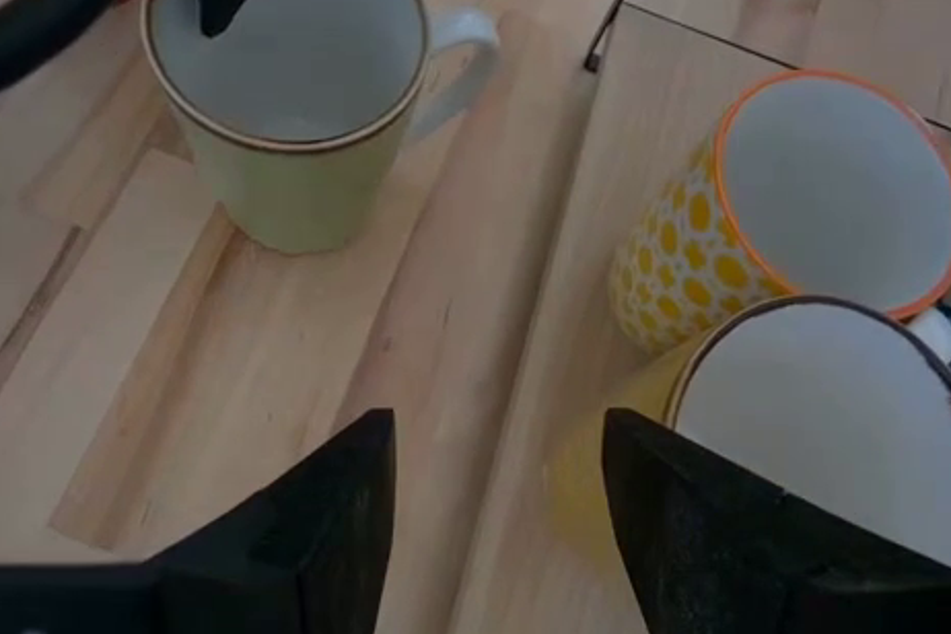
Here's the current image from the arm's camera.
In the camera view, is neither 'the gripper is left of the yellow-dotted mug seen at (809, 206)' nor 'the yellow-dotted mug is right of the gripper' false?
yes
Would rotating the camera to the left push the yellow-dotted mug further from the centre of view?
yes
